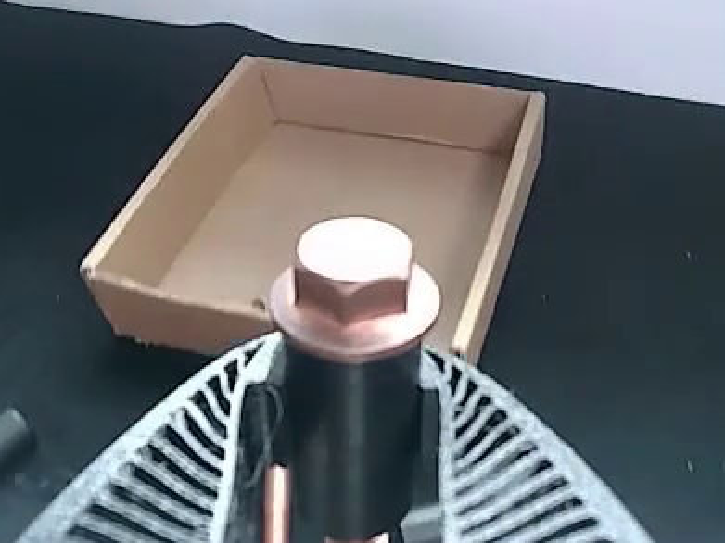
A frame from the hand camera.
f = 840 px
The image puts pixel (x=329, y=204) at a depth of forty-one centimetres.
Between pixel (x=690, y=67) and the sleeve at (x=349, y=429), the one closer to the camera is the sleeve at (x=349, y=429).
The depth of pixel (x=177, y=86) is fifty-one centimetres.
The offset in depth of pixel (x=106, y=136) relative to pixel (x=384, y=499) is thirty-five centimetres.
The camera sees pixel (x=418, y=149) at a depth of forty-four centimetres.
The range from the camera to pixel (x=479, y=330) is thirty-three centimetres.
